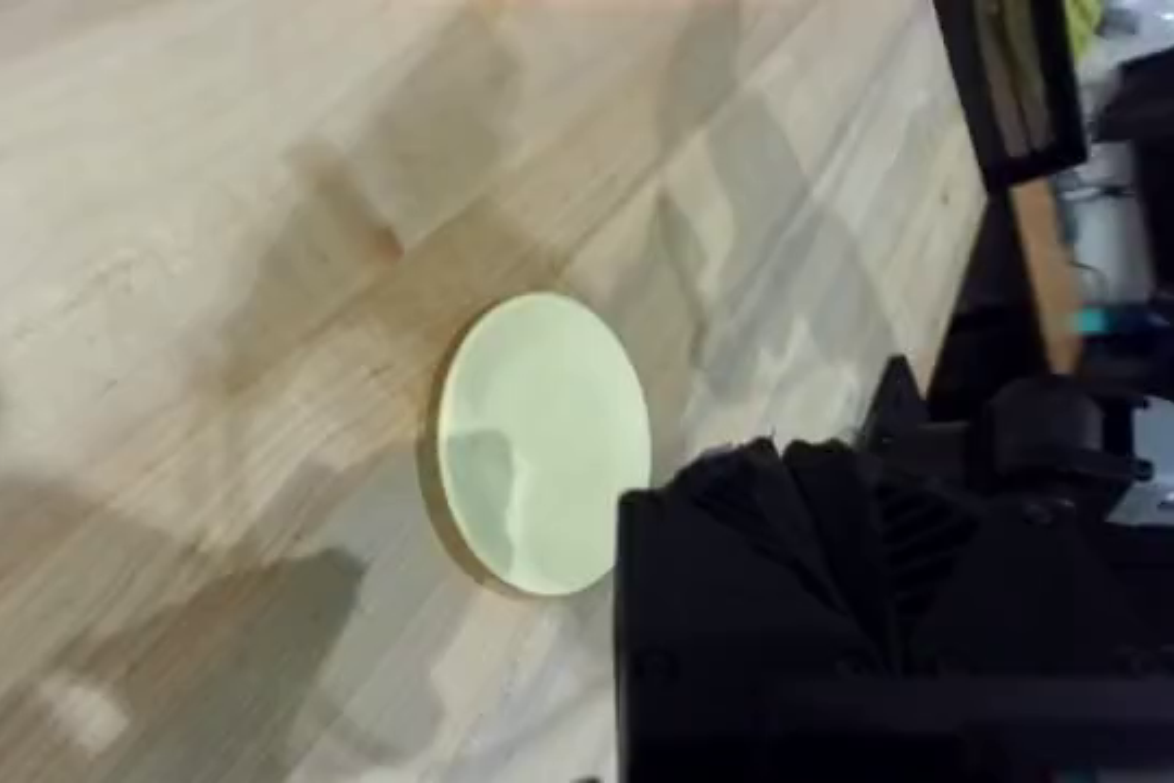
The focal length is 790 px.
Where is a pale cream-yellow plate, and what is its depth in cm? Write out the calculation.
Pixel: (544, 444)
Opposite edges: (503, 583), (578, 302)
Apparent size = √((578 − 503)² + (583 − 302)²) = 291 px
Physical size ≈ 11.6 cm
Depth = focal length × physical size ÷ apparent size = 790 × 11.6 ÷ 291 = 31.5 cm
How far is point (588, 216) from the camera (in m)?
0.343
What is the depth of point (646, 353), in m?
0.368
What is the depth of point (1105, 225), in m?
2.113
